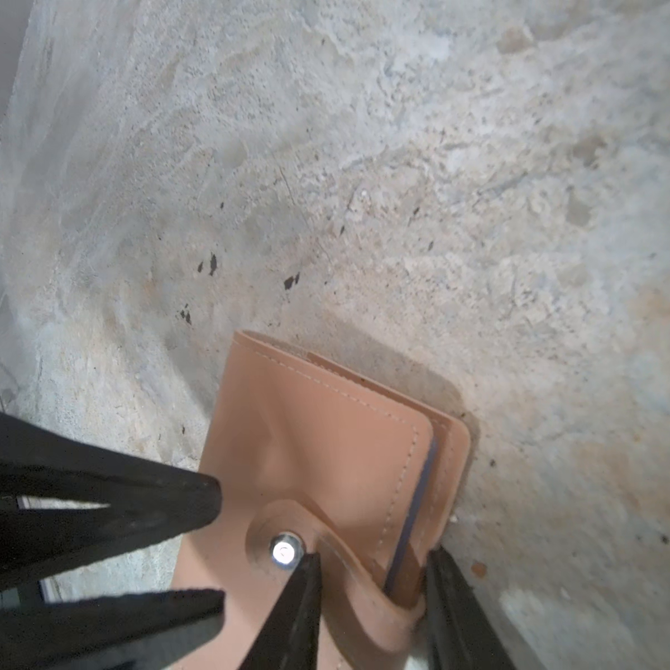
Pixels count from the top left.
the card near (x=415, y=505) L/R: right
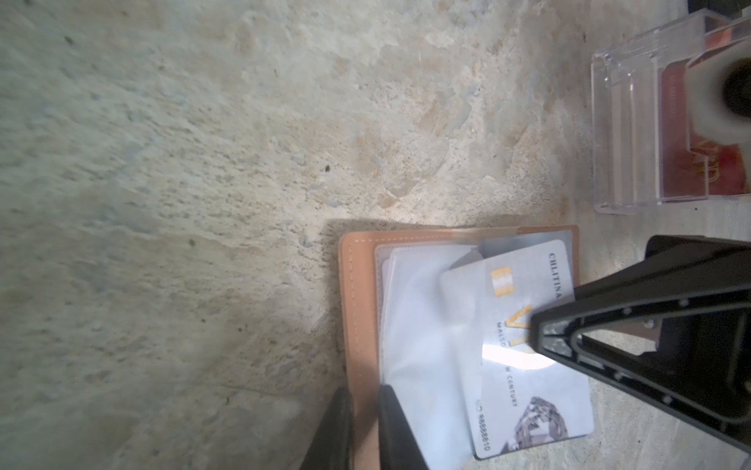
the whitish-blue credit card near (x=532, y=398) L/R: right
